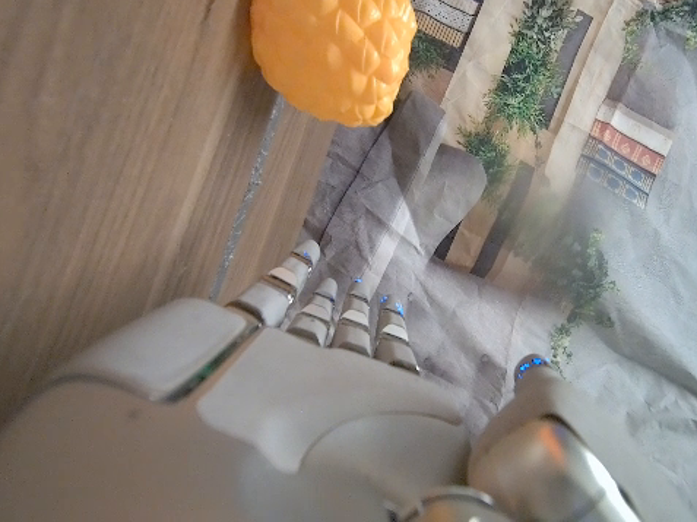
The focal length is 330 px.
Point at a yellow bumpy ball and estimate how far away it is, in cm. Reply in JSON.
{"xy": [330, 40], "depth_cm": 17.0}
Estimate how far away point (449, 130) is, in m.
0.524
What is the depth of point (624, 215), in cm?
55.6
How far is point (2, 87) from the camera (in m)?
0.086
